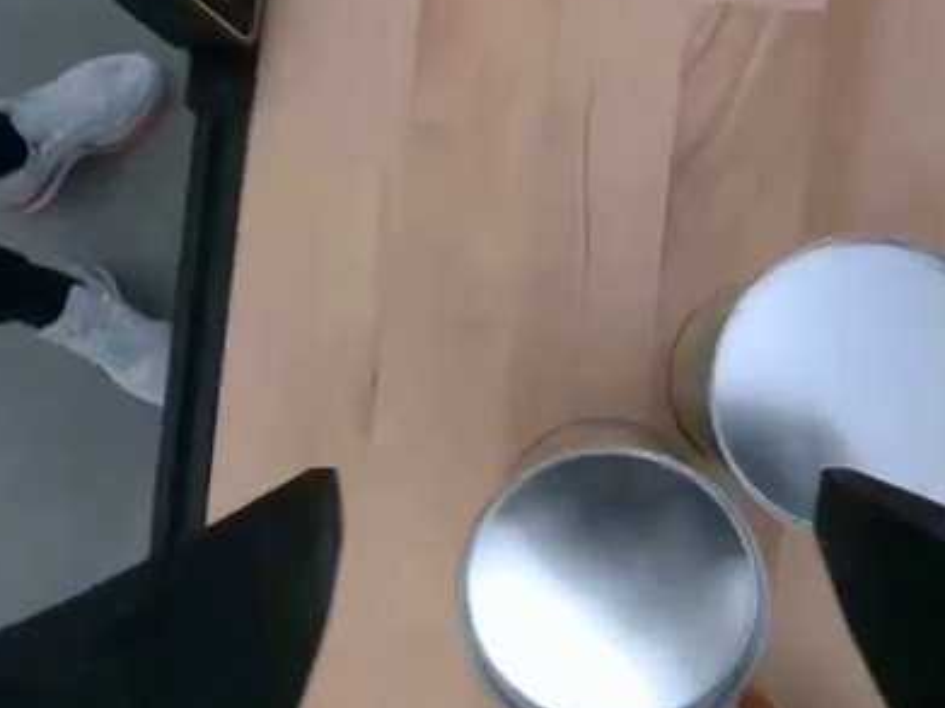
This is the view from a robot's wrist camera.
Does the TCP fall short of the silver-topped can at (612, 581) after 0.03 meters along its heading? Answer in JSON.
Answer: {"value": true}
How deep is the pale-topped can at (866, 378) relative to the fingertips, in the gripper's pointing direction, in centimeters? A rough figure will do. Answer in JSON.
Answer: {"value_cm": 6}
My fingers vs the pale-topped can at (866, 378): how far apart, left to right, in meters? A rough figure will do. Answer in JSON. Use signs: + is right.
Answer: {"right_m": 0.06}
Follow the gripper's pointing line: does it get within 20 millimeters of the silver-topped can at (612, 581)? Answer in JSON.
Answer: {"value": false}
